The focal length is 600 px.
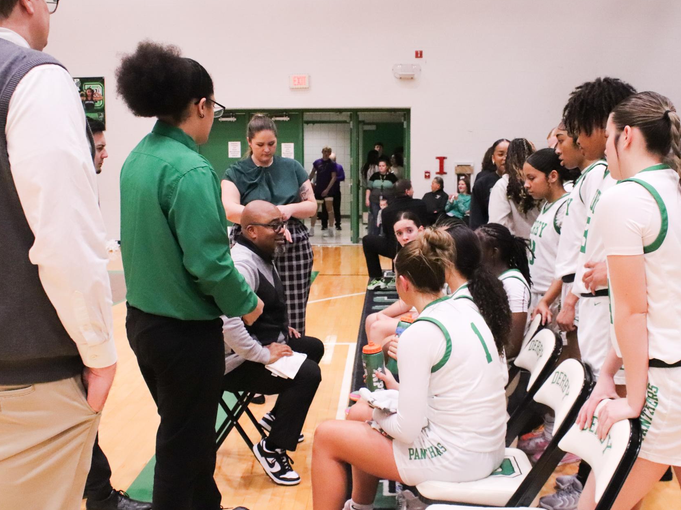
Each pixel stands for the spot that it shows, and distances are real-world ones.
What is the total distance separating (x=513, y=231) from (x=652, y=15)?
23.5ft

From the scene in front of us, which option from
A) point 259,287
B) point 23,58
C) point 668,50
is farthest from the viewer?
point 668,50

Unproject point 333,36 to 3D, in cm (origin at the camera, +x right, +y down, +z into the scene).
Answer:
(-10, -346, 951)

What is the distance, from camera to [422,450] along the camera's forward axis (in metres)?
1.78

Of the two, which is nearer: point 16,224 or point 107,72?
point 16,224

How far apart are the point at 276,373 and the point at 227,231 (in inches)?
39.2

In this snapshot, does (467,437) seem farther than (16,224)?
Yes

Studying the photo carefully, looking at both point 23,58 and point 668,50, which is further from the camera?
point 668,50

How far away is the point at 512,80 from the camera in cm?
930

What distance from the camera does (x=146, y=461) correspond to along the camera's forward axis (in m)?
3.00

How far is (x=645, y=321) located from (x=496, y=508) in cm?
61

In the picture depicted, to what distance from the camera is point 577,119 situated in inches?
91.2

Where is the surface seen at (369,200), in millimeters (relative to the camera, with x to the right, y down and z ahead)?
(459, -869, 9594)

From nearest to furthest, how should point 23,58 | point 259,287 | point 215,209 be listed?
point 23,58
point 215,209
point 259,287

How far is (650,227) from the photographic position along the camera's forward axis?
1.43m

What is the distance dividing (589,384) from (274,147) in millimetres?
2176

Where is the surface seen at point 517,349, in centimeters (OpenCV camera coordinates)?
(86, 46, 290)

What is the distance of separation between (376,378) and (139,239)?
1160mm

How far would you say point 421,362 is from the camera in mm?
1734

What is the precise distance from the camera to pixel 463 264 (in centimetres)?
225

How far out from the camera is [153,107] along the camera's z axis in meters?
1.81

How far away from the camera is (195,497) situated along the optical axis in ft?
6.90

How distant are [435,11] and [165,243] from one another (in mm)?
8687
